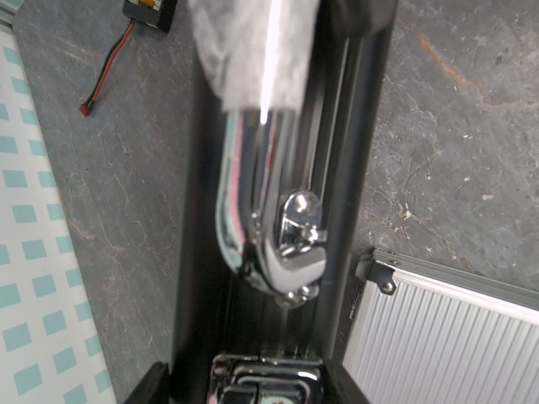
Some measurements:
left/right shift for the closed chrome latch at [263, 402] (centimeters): right 0.5
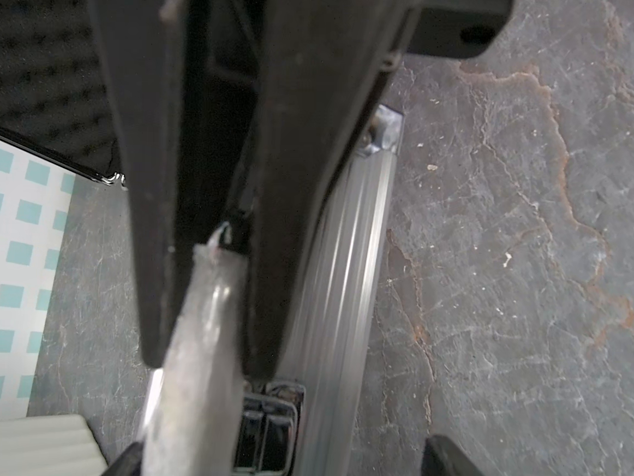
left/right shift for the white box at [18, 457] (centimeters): left 24.0
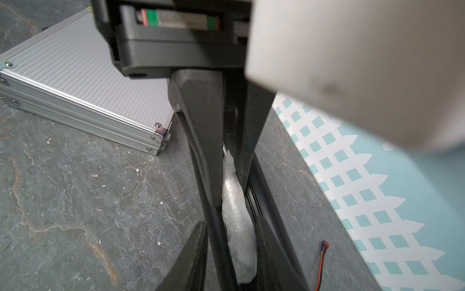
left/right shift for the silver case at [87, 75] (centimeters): left 21.1
